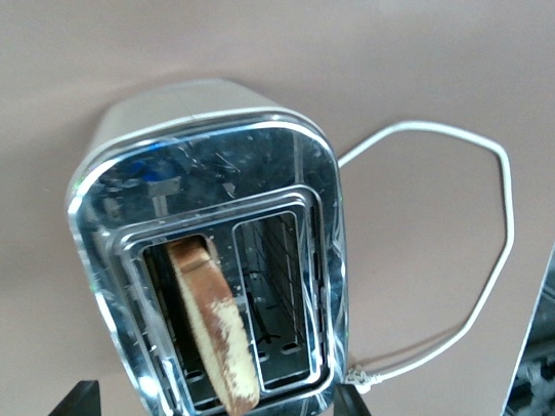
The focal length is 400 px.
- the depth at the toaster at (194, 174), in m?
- ~0.199 m
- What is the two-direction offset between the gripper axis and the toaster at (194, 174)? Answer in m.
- 0.016 m to the left / 0.092 m up
